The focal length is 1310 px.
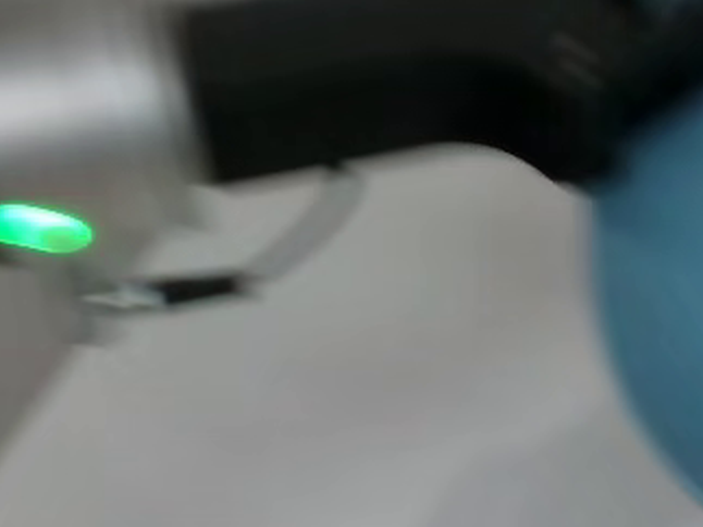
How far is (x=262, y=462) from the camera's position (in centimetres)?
63.2

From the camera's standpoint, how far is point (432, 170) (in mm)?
659

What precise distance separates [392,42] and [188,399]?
0.41 m

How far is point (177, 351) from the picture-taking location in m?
0.73

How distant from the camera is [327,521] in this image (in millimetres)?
581

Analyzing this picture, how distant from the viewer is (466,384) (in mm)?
564

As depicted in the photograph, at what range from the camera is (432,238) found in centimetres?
62.7

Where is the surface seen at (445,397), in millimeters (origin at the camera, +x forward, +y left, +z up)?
(570, -41, -58)

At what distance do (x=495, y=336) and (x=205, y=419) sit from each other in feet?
0.61

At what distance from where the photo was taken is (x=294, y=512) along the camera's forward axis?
598 mm

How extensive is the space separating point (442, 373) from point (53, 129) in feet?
0.97

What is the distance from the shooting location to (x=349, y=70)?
1.059 feet

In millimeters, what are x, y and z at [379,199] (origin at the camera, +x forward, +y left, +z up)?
(675, -15, 33)

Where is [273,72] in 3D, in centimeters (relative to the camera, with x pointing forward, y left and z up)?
(32.1, 1.9, 4.7)

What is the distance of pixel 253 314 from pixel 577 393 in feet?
0.76

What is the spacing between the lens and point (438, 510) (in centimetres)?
53.9
